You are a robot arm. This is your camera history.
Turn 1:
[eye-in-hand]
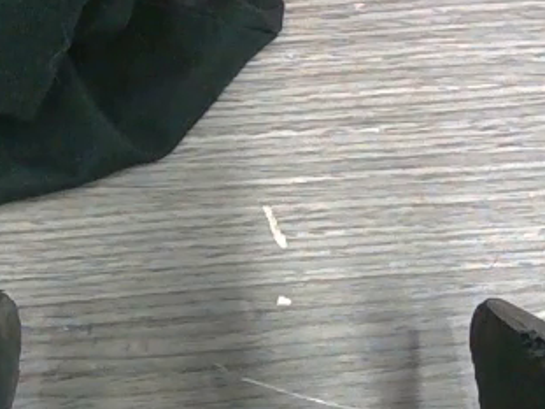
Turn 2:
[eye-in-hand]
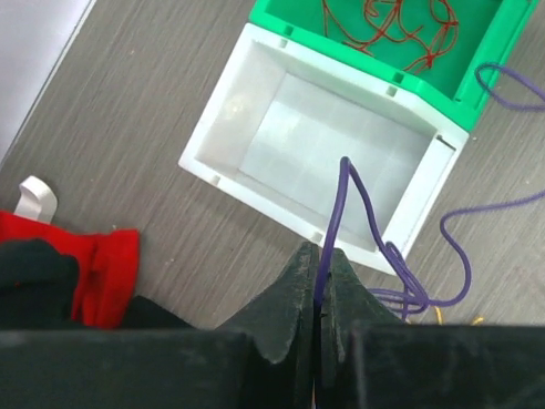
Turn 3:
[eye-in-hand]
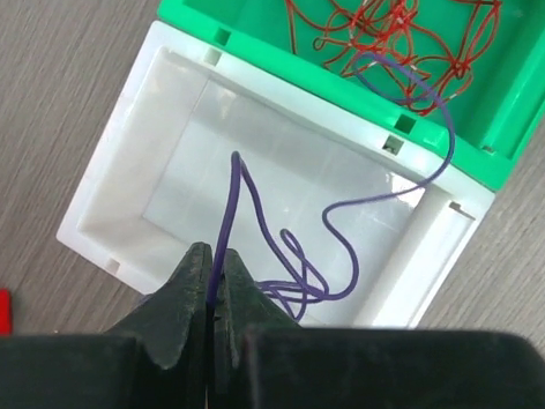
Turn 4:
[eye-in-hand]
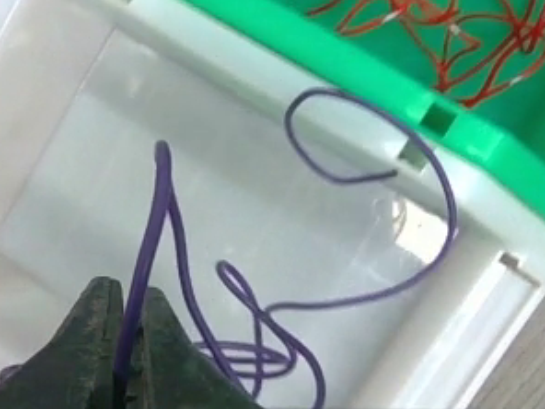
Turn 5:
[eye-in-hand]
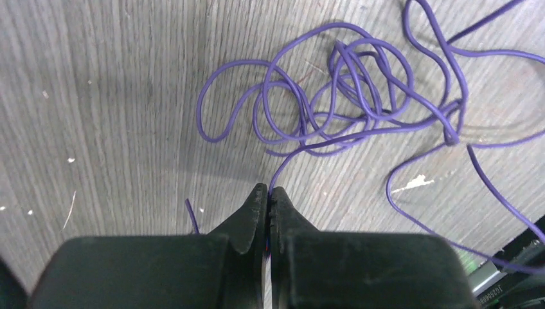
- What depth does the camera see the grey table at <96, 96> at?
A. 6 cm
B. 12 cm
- B
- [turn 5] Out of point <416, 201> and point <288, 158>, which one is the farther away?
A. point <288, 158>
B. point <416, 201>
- B
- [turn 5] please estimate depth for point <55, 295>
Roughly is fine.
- 3 cm
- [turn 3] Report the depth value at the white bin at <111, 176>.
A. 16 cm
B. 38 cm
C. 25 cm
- C
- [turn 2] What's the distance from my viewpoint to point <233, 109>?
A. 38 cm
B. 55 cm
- A
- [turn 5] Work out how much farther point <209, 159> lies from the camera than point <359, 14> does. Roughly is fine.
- 4 cm
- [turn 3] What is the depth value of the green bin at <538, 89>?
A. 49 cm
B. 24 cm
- B
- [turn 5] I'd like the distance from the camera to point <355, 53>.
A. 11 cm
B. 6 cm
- A
